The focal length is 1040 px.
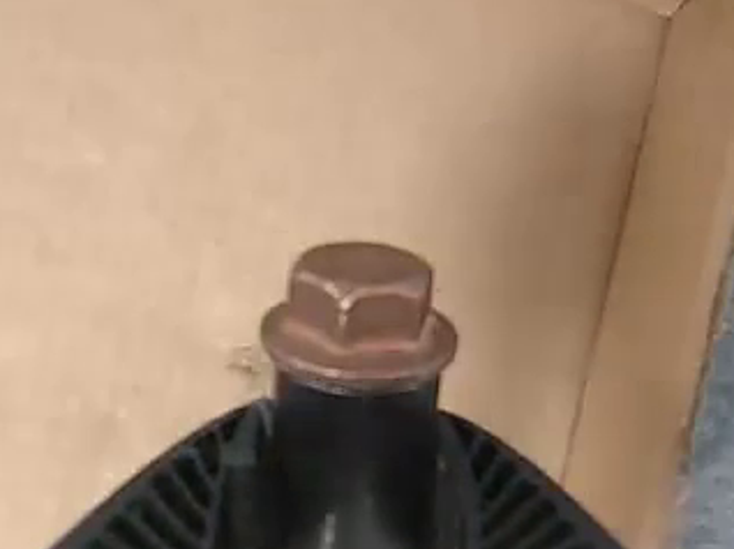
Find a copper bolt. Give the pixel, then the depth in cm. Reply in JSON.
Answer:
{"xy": [356, 319], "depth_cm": 10.6}

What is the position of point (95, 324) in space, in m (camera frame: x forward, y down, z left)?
(0.186, 0.009, 0.048)

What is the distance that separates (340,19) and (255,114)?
23mm

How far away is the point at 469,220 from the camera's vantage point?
185 millimetres

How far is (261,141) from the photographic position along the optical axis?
0.609 feet

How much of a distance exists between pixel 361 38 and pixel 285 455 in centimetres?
9.6

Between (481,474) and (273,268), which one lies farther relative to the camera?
(273,268)

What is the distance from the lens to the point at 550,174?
0.184 metres

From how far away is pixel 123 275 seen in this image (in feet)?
0.610

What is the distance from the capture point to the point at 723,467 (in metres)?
0.180

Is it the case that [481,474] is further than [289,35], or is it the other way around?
[289,35]

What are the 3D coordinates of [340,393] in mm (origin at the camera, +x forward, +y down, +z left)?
(107, 12, 3)

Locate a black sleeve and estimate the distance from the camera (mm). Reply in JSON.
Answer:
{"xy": [349, 536], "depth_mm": 113}

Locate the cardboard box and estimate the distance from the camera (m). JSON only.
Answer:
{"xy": [10, 178], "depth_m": 0.187}

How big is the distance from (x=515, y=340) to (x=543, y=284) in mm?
11

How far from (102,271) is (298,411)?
3.42 inches

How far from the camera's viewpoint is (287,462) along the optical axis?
113 millimetres

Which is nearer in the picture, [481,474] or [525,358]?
[481,474]

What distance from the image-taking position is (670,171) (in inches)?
6.65

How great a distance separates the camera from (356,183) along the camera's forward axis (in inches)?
7.30
